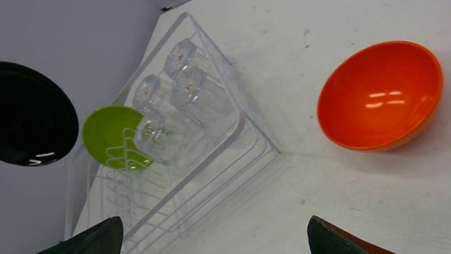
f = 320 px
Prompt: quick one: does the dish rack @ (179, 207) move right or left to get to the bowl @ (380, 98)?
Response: right

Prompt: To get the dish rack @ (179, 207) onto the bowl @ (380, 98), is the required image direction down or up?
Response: up

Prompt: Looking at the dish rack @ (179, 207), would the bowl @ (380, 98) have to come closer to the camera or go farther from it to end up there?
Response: farther

